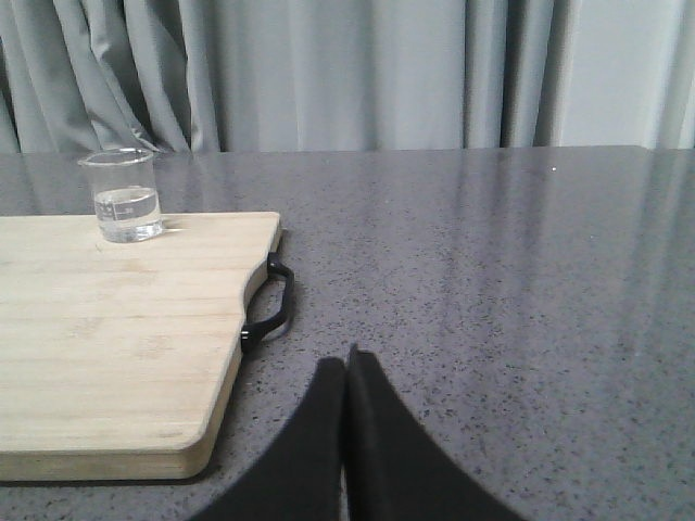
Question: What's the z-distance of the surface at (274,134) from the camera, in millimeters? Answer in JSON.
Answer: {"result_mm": 769}

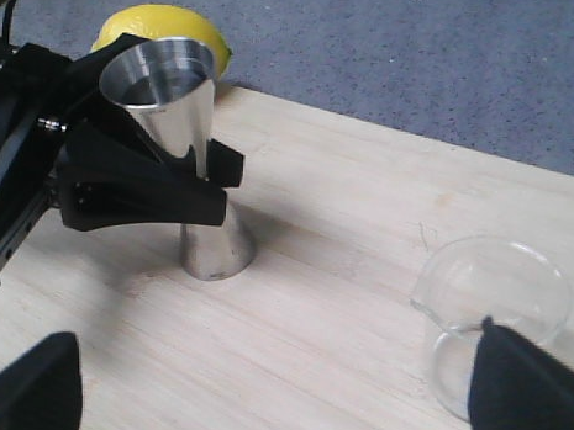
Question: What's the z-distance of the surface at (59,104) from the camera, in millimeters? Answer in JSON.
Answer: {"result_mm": 264}

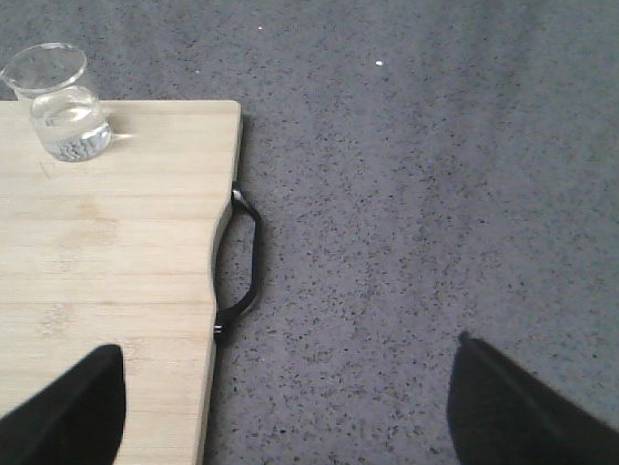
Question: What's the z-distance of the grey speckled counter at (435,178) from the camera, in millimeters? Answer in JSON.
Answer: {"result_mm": 378}

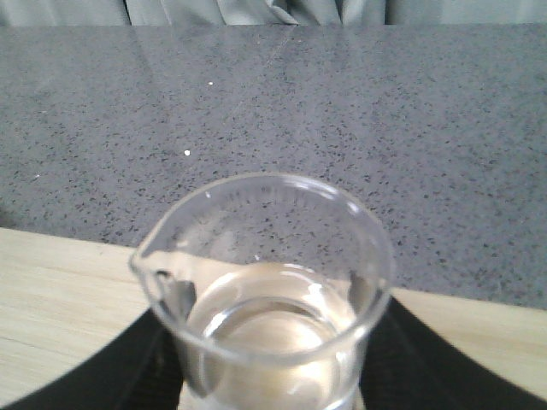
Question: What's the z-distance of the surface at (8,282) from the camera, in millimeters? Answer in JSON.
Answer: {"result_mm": 168}

